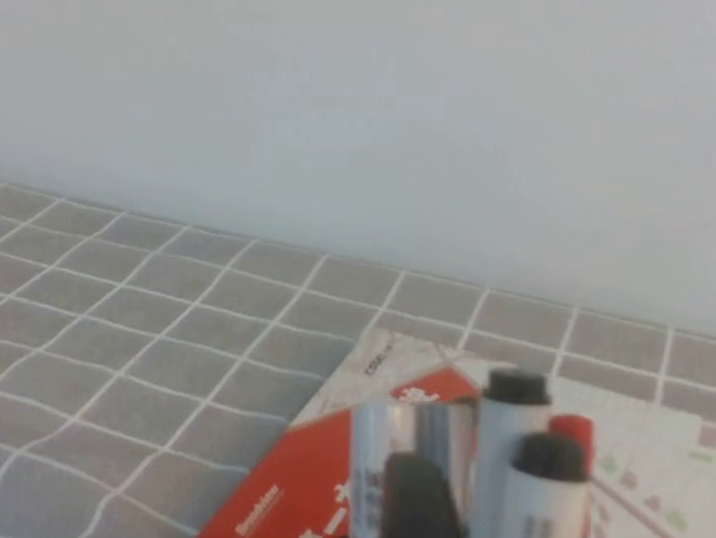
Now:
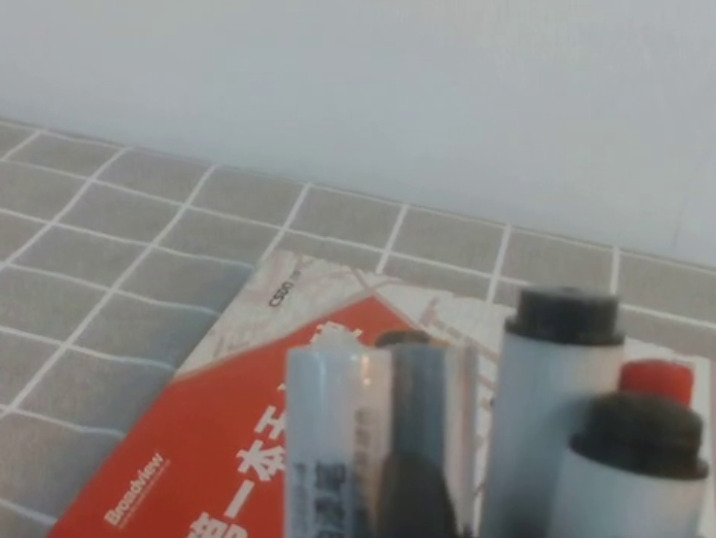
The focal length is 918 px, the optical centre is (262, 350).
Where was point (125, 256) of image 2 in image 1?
[253, 331]
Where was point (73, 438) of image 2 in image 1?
[212, 472]
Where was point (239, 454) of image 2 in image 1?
[337, 488]
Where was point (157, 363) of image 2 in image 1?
[275, 417]
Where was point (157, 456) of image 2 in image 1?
[274, 487]
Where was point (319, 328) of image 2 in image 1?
[404, 392]
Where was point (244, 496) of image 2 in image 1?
[339, 519]
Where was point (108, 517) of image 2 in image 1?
[238, 529]
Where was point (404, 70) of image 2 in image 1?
[485, 180]
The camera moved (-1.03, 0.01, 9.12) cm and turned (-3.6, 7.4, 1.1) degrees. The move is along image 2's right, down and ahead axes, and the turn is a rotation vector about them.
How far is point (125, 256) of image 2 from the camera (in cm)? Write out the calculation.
Match in image 1: (253, 331)
Lens distortion: small
Corrected for the turn = (253, 331) rotated by (3.6, -7.4, -1.1) degrees = (132, 274)
Shift in y = 274 - 256 = 18 px
Pixels from centre = 274 - 350 = -76 px
Depth = (focal length * move down - pixels from centre * move ahead) / shift = (918 * 0.01 - (-76) * 9.12) / 18 = (9.18 - (-693.12)) / 18 = 702.3 / 18 = 39.0 cm
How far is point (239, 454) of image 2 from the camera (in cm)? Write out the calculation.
Match in image 1: (337, 488)
Lens distortion: small
Corrected for the turn = (337, 488) rotated by (3.6, -7.4, -1.1) degrees = (220, 429)
Shift in y = 429 - 454 = -25 px
Pixels from centre = 429 - 350 = 79 px
Depth = (focal length * move down - pixels from centre * move ahead) / shift = (918 * 0.01 - 79 * 9.12) / (-25) = (9.18 - 720.48) / (-25) = -711.3 / (-25) = 28.5 cm
